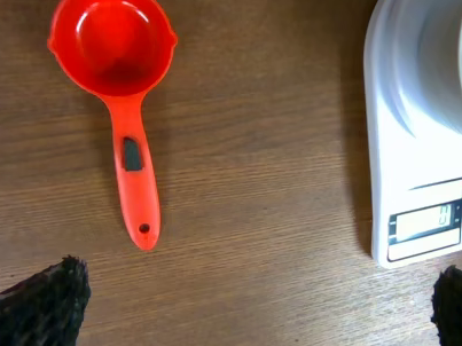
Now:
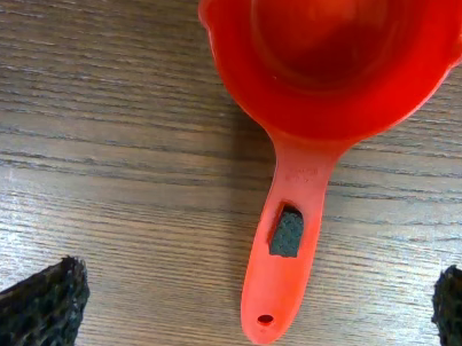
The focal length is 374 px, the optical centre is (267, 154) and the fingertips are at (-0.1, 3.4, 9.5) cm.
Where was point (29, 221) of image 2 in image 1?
out of view
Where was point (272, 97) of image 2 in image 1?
[100, 83]
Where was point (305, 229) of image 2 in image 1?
[140, 149]
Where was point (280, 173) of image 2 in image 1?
[115, 120]
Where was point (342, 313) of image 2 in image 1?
[191, 213]
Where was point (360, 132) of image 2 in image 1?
[147, 85]
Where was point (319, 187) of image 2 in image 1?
[137, 121]
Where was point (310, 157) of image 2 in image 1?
[127, 106]
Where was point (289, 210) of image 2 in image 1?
[126, 139]
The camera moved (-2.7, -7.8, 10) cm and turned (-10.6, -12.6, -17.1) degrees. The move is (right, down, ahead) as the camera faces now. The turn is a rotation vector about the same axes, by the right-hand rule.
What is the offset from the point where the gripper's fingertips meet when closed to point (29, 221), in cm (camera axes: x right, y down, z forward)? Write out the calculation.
Same point in image 1: out of view, so can't triangulate
Depth ≈ 13.2 cm
Right of the camera = (x - centre x) * depth / focal length = (29 - 267) * 13.2 / 374 = -8.4 cm
Down from the camera = (y - centre y) * depth / focal length = (221 - 154) * 13.2 / 374 = 2.4 cm
Offset = (right, down, depth) - fingertips = (-8.4, 2.4, 13.2) - (-0.1, 3.4, 9.5) = (-8.3, -1.0, 3.7) cm
Would closing now pinch that exact spot? no
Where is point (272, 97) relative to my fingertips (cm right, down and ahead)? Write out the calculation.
Same point in image 1: (100, 83)
Lens distortion: small
Without the rotation = (100, 83) rotated by (10.6, 12.6, 17.1) degrees = (221, -19)
Shift in y = -19 - 97 = -116 px
Pixels from centre = -19 - 154 = -173 px
Depth = (focal length * move down - pixels from centre * move ahead) / shift = (374 * (-7.8) - (-173) * 10) / (-116) = (-2917.2 - (-1730)) / (-116) = -1187.2 / (-116) = 10.2 cm
Right of the camera = (x - centre x) * depth / focal length = (272 - 267) * 10.2 / 374 = 0.1 cm
Down from the camera = (y - centre y) * depth / focal length = (97 - 154) * 10.2 / 374 = -1.6 cm
Offset = (right, down, depth) - fingertips = (0.1, -1.6, 10.2) - (-0.1, 3.4, 9.5) = (0.2, -5.0, 0.7) cm
Would closing now pinch that exact spot? no
